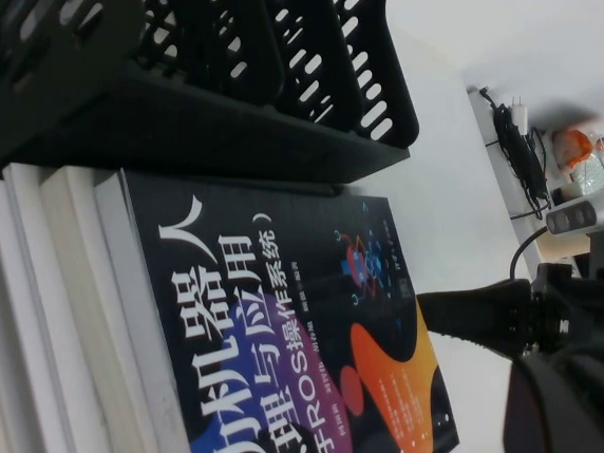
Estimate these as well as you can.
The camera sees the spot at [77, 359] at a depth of 250 mm.
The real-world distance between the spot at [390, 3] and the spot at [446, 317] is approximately 446 mm.
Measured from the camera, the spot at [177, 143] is 282 mm away.
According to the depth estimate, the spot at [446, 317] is 438 mm from the camera.
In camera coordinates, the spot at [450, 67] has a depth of 993 mm.
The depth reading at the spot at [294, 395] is 291 mm.
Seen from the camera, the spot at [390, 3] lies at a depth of 748 mm.
